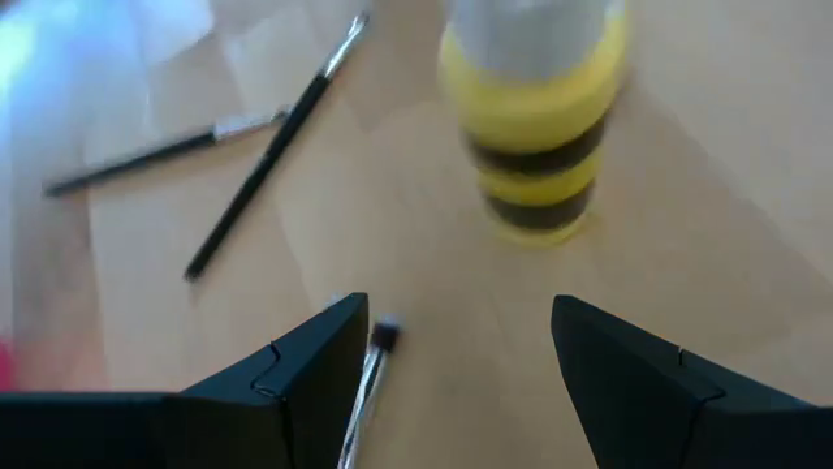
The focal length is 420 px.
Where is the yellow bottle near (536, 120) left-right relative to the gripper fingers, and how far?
right 1.1 cm
